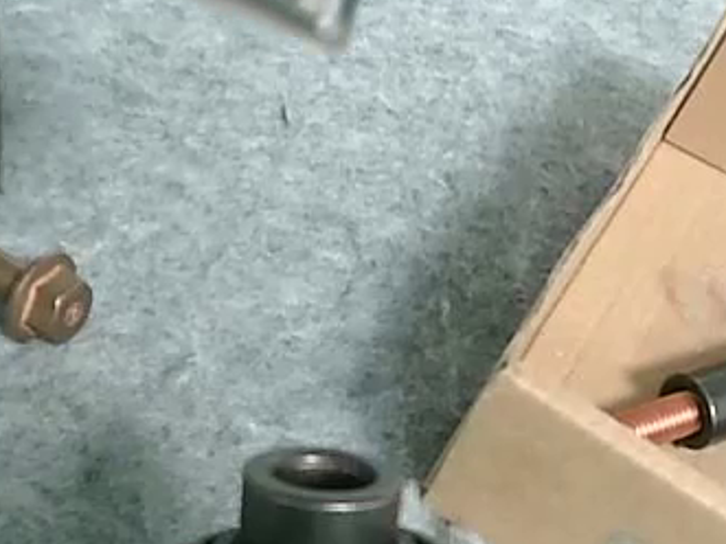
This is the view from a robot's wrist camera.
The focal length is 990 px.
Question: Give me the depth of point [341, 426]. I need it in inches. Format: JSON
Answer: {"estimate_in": 8.1}

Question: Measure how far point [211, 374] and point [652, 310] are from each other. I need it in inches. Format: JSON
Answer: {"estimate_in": 4.4}

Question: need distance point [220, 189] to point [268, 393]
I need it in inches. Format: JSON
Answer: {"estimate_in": 2.3}

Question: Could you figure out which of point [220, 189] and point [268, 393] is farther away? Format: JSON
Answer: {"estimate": "point [220, 189]"}

